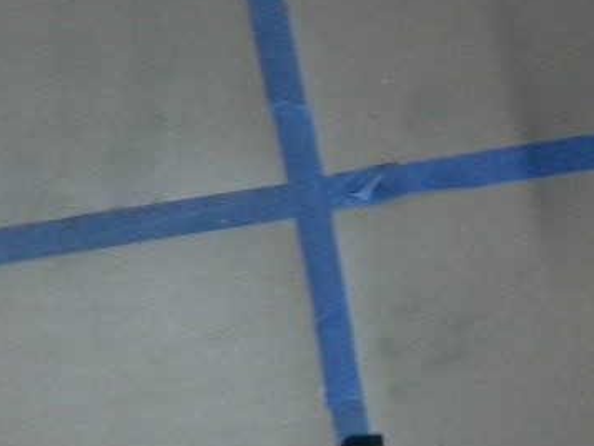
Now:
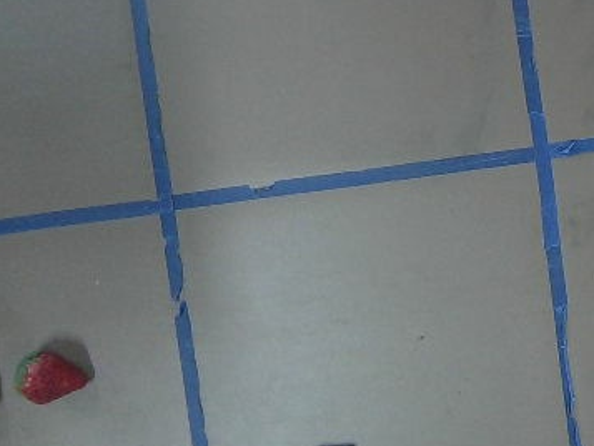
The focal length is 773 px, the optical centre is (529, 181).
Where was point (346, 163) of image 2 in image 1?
out of view
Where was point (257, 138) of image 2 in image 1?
out of view
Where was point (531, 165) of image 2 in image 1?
[289, 224]
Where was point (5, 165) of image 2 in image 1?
out of view
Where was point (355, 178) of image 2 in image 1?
out of view
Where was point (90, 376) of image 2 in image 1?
out of view
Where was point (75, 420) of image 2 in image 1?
out of view
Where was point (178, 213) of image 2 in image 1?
out of view
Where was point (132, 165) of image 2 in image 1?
out of view
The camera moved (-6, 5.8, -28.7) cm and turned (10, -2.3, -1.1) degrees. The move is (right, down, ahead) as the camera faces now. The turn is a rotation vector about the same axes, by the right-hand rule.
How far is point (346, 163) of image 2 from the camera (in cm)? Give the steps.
Match in image 1: out of view, so can't triangulate
Depth by eye ≈ 49.6 cm
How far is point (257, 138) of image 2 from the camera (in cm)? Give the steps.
Match in image 1: out of view, so can't triangulate
Depth by eye ≈ 49.4 cm
